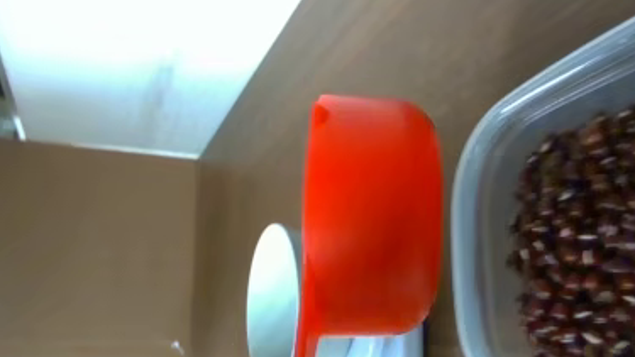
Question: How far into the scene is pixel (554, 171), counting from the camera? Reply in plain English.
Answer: Approximately 20.1 cm.

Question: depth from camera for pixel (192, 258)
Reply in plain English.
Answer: Close to 119.8 cm.

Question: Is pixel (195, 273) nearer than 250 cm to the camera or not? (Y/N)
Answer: Y

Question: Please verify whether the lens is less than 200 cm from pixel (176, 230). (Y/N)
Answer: Y

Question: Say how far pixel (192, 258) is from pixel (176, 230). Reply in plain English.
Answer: Looks like 6.9 cm.

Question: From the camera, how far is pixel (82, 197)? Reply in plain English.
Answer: 115.3 cm, roughly.

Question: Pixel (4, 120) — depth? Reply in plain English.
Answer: Roughly 114.2 cm from the viewpoint.

